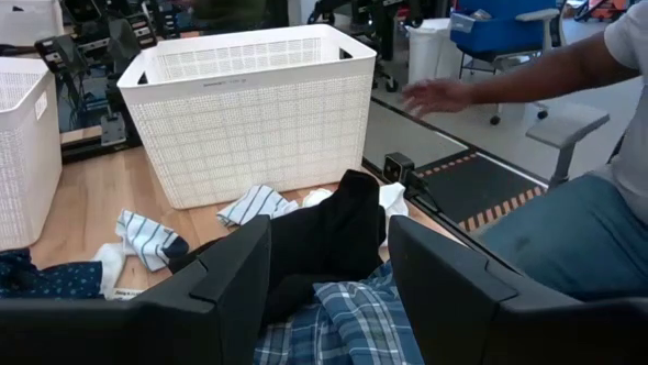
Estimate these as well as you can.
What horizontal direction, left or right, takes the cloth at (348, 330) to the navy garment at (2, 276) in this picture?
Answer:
Left
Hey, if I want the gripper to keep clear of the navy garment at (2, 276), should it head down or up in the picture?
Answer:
Up
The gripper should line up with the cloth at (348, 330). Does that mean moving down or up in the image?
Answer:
Down
